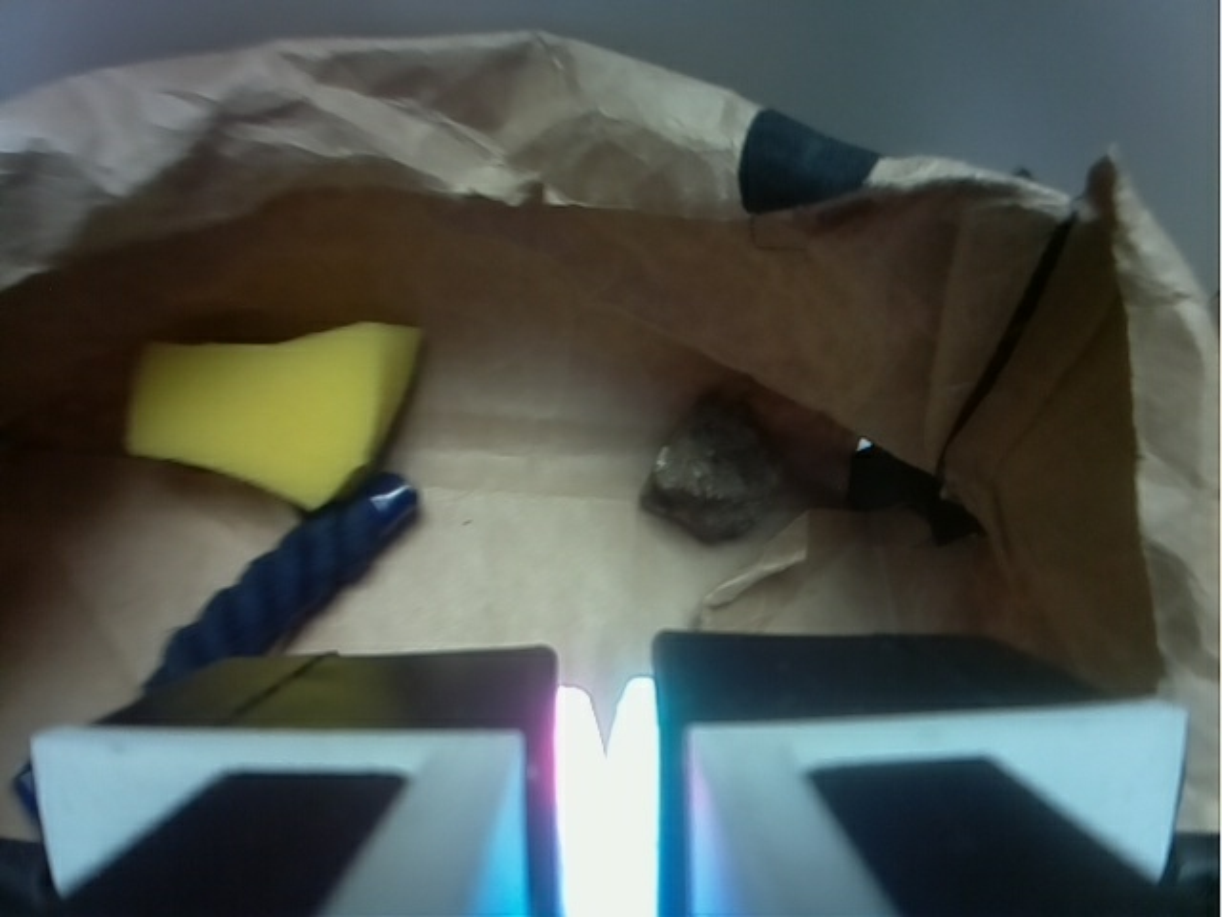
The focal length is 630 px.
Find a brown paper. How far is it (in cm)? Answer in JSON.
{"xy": [604, 329], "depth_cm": 15.7}
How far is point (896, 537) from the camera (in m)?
0.159
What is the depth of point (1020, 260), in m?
0.076
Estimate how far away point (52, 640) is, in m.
0.141
